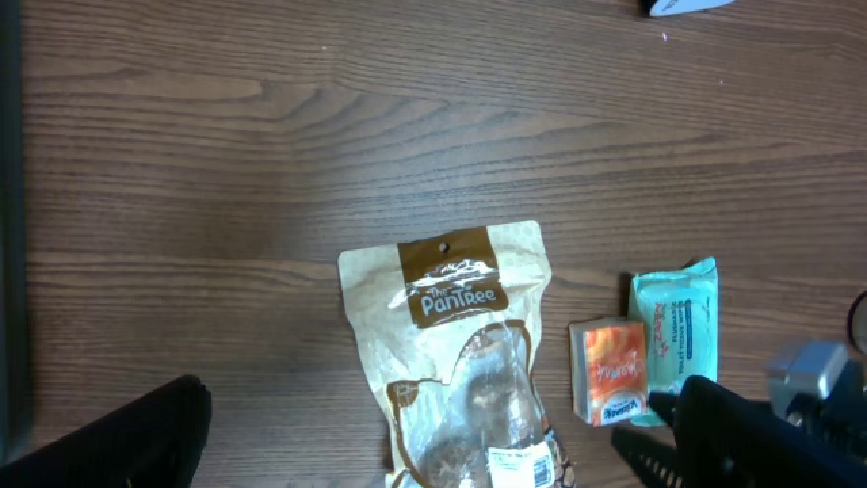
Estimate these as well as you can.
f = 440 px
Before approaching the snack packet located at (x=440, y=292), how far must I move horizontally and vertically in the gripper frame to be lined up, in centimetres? 0.5 cm to the right; 9.3 cm down
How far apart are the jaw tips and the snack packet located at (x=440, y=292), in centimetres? About 21.3 cm
